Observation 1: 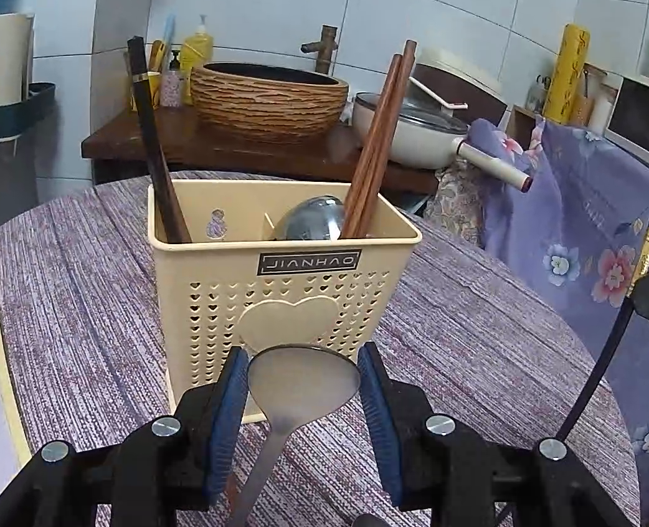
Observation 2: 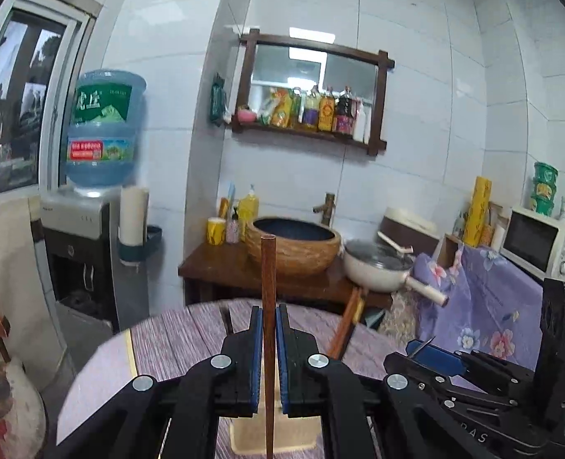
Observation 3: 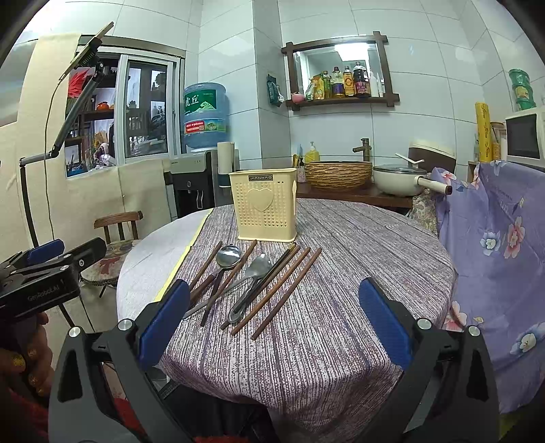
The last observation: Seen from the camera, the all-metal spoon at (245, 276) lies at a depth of 327 mm.
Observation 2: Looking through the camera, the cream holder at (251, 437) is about 247 mm away.
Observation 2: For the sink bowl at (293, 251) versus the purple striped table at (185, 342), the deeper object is the sink bowl.
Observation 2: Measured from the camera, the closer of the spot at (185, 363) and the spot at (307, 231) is the spot at (185, 363).
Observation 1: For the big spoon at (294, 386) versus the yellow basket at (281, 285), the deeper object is the yellow basket.
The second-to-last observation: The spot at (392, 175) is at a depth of 1189 mm.
